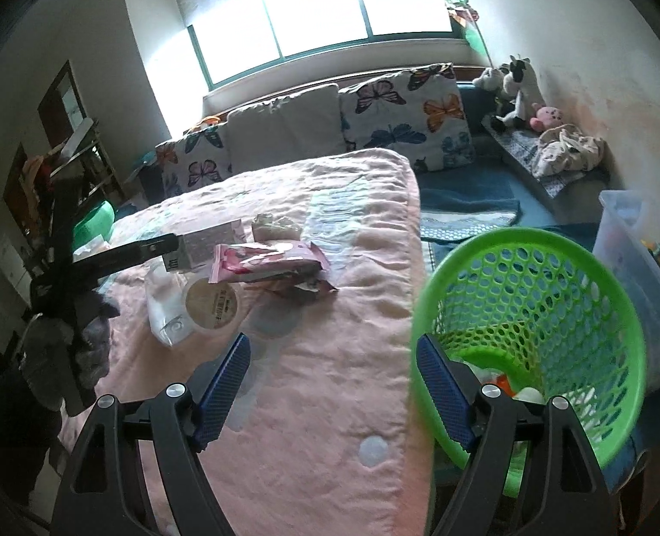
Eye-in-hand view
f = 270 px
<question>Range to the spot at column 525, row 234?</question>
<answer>Looks like 23.9 centimetres.</answer>
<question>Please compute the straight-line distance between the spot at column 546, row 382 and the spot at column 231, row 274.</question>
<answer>Approximately 45.5 centimetres.</answer>
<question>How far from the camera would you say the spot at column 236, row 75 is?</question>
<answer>Roughly 164.1 centimetres.</answer>
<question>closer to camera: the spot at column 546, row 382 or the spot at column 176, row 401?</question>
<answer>The spot at column 176, row 401 is nearer.</answer>
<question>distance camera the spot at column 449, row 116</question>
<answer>Maybe 92.8 centimetres.</answer>
